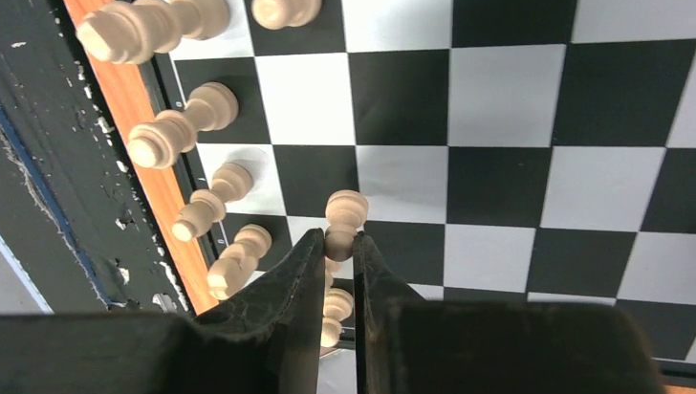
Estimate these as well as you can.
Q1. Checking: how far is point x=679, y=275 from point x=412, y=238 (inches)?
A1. 4.2 in

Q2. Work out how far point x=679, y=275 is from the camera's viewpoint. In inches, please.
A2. 6.3 in

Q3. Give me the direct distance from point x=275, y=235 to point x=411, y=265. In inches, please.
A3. 2.6 in

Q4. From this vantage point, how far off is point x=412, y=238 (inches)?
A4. 7.1 in

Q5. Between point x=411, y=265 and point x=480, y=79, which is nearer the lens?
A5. point x=480, y=79

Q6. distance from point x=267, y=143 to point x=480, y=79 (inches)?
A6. 3.4 in

